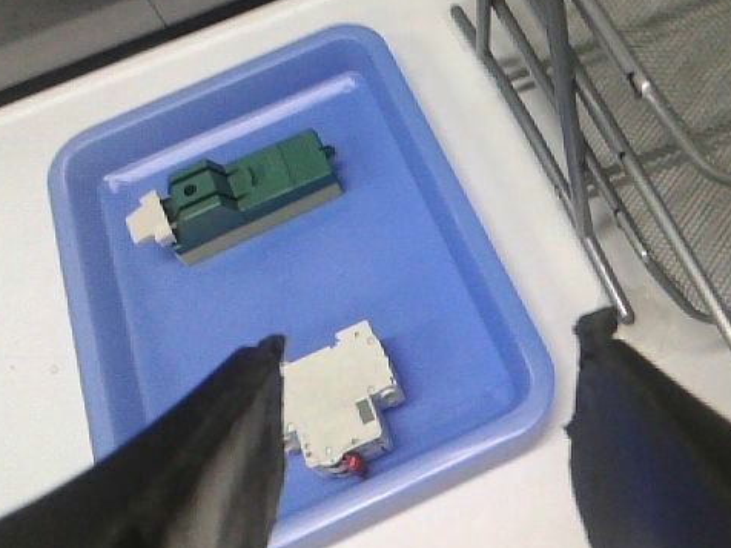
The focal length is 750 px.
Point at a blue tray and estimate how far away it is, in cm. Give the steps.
Location: (396, 254)
Endpoints: (85, 394), (472, 211)
Size in the image = sqrt((472 - 85)^2 + (394 - 211)^2) = 428 px
True size: about 25.8 cm
Depth = focal length * true size / size in the image = 750 * 25.8 / 428 = 45.2 cm
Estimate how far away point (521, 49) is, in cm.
47.1
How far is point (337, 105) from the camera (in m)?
0.56
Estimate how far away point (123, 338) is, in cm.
49.0
